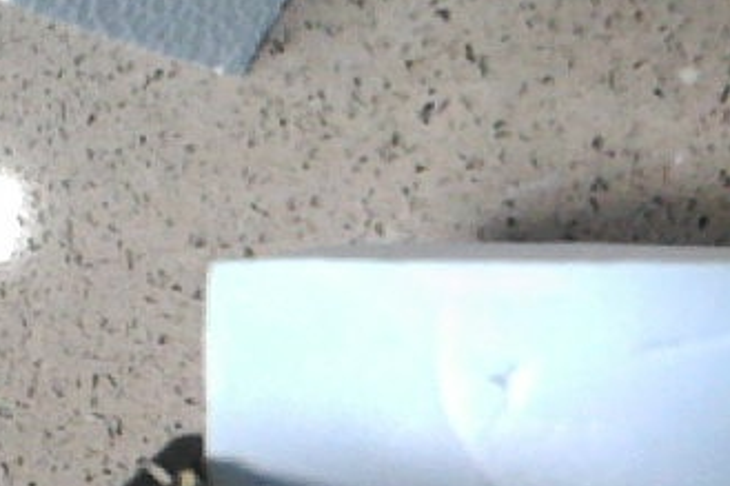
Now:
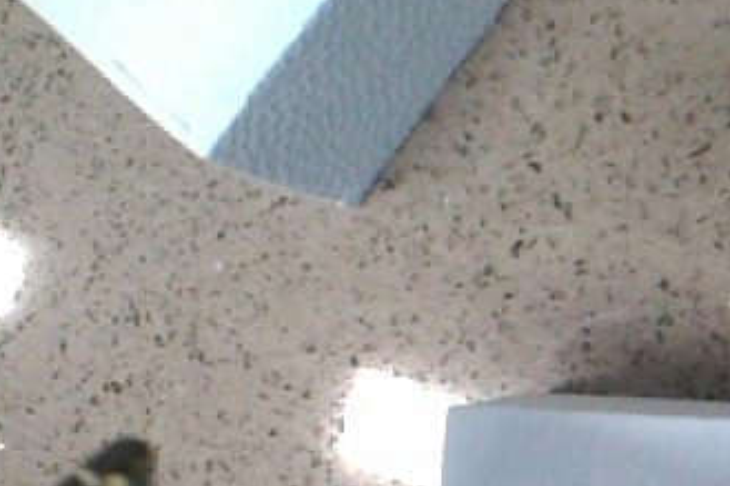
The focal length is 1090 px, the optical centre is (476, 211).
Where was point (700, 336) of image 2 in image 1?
[641, 201]
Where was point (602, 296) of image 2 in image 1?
[526, 161]
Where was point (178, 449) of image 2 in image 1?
[60, 363]
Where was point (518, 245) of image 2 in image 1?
[428, 108]
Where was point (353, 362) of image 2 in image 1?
[248, 256]
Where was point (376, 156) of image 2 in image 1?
[254, 11]
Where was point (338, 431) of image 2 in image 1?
hidden
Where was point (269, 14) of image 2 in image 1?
out of view
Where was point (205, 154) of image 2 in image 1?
out of view
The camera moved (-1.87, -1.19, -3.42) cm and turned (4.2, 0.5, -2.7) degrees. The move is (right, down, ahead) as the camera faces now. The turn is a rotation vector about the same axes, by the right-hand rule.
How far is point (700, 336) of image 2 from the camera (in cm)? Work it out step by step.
Match in image 1: (641, 201)
Lens distortion: small
Without the rotation = (641, 201) rotated by (-4.2, -0.5, 2.7) degrees = (630, 289)
Shift in x = 630 - 700 = -70 px
Pixels from centre = 630 - 476 = 154 px
Depth = (focal length × move right - pixels from centre × move ahead) / shift = (1090 × (-1.87) - 154 × (-3.42)) / (-70) = (-2038.3 - (-526.68)) / (-70) = -1511.62 / (-70) = 21.6 cm
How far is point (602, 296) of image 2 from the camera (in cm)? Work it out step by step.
Match in image 1: (526, 161)
Lens distortion: small
Without the rotation = (526, 161) rotated by (-4.2, -0.5, 2.7) degrees = (517, 243)
Shift in x = 517 - 602 = -85 px
Pixels from centre = 517 - 476 = 41 px
Depth = (focal length × move right - pixels from centre × move ahead) / shift = (1090 × (-1.87) - 41 × (-3.42)) / (-85) = (-2038.3 - (-140.22)) / (-85) = -1898.08 / (-85) = 22.3 cm
